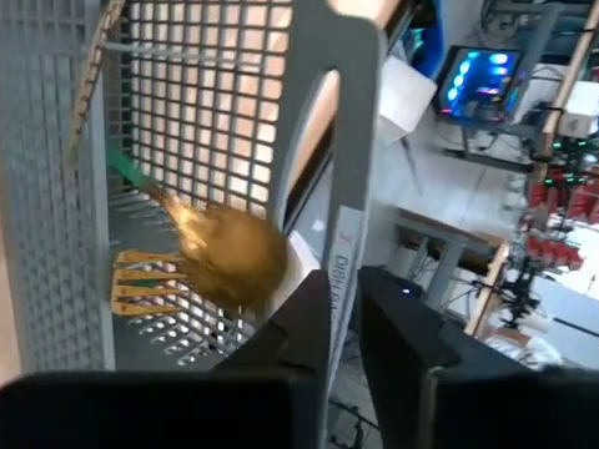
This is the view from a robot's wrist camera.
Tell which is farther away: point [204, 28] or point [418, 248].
point [418, 248]
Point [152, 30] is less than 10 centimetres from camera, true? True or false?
false
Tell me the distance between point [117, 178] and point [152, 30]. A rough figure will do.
11 centimetres
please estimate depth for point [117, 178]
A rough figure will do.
29 centimetres
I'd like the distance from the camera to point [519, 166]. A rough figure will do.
344 centimetres
